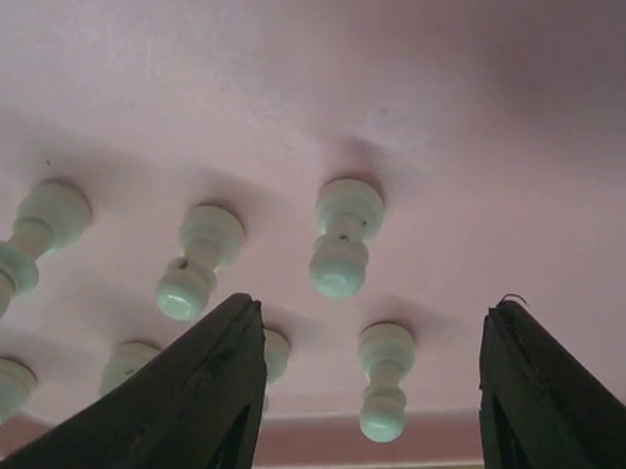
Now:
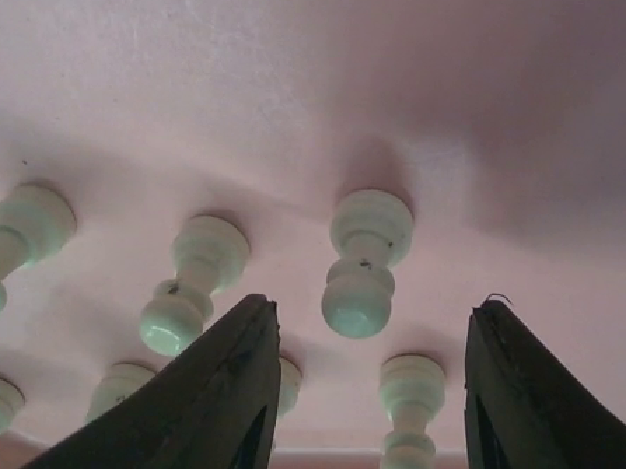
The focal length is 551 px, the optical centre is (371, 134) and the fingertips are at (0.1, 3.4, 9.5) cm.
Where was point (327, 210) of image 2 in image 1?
[311, 196]
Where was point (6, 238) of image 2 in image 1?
[34, 227]
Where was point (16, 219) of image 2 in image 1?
[42, 210]
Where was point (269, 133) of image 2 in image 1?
[262, 133]
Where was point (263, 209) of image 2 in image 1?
[257, 197]
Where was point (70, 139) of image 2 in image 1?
[89, 141]
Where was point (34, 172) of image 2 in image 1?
[56, 171]
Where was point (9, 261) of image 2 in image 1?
[38, 246]
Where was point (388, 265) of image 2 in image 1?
[363, 240]
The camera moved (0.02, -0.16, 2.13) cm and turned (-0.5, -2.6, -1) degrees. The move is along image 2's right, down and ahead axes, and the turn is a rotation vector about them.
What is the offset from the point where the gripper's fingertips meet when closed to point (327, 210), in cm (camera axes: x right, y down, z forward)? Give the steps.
Same point in image 1: (311, 196)
Lens distortion: small
Without the rotation = (311, 196) rotated by (0.5, 2.6, 1) degrees = (335, 190)
Shift in y = 190 − 210 = -20 px
Pixels from centre = 190 − 134 = 56 px
Depth = (focal length × move down − pixels from centre × move ahead) ÷ shift = (551 × (-0.16) − 56 × 2.13) ÷ (-20) = (-88.16 − 119.28) ÷ (-20) = -207.44 ÷ (-20) = 10.4 cm
Right of the camera = (x − centre x) × depth ÷ focal length = (327 − 371) × 10.4 ÷ 551 = -0.8 cm
Down from the camera = (y − centre y) × depth ÷ focal length = (210 − 134) × 10.4 ÷ 551 = 1.4 cm
Offset = (right, down, depth) − fingertips = (-0.8, 1.4, 10.4) − (0.1, 3.4, 9.5) = (-0.9, -2.0, 0.9) cm
Between the fingers? no
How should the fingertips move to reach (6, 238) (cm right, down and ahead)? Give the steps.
Same point in image 1: (34, 227)
Lens distortion: small
Without the rotation = (34, 227) rotated by (0.5, 2.6, 1) degrees = (66, 214)
Shift in x = 66 − 6 = 60 px
Pixels from centre = 66 − 371 = -305 px
Depth = (focal length × move right − pixels from centre × move ahead) ÷ shift = (551 × 0.02 − (-305) × 2.13) ÷ 60 = (11.02 − (-649.65)) ÷ 60 = 660.67 ÷ 60 = 11.0 cm
Right of the camera = (x − centre x) × depth ÷ focal length = (6 − 371) × 11.0 ÷ 551 = -7.3 cm
Down from the camera = (y − centre y) × depth ÷ focal length = (238 − 134) × 11.0 ÷ 551 = 2.1 cm
Offset = (right, down, depth) − fingertips = (-7.3, 2.1, 11.0) − (0.1, 3.4, 9.5) = (-7.4, -1.3, 1.5) cm
Between the fingers? no
